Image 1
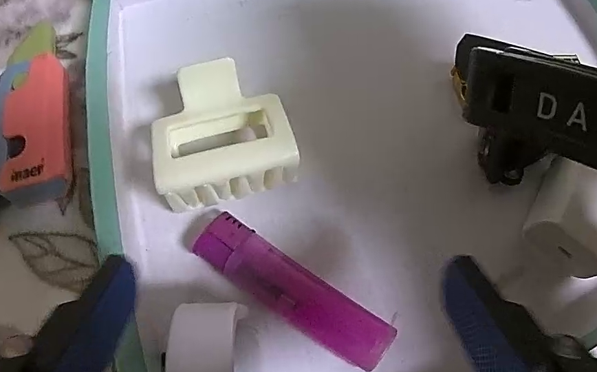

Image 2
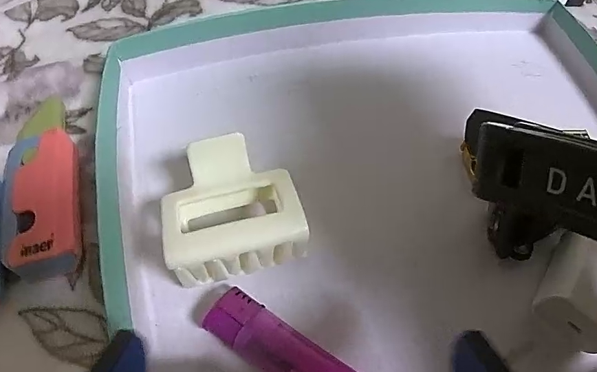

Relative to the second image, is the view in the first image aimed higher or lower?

lower

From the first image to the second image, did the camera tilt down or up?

up

